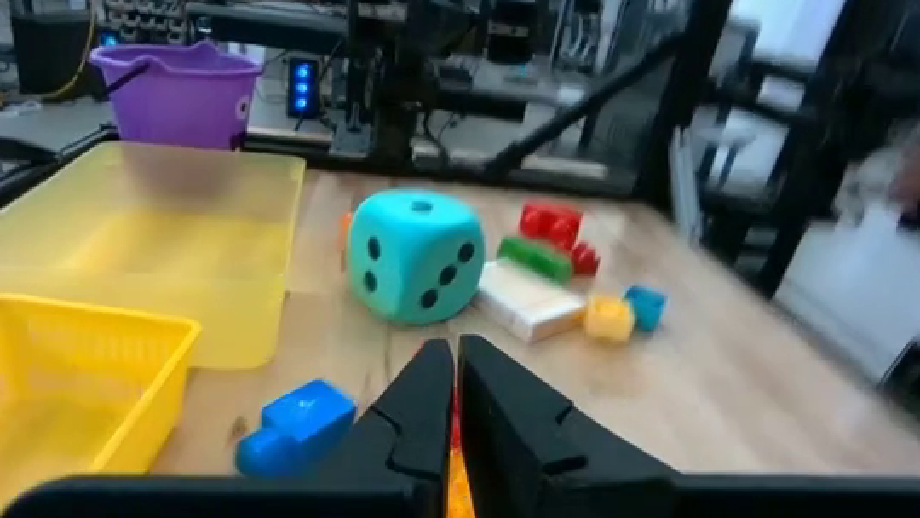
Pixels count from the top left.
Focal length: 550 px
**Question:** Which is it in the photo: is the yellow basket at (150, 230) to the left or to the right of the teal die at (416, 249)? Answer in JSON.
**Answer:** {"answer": "left"}

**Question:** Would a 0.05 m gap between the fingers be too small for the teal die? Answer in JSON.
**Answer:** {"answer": true}

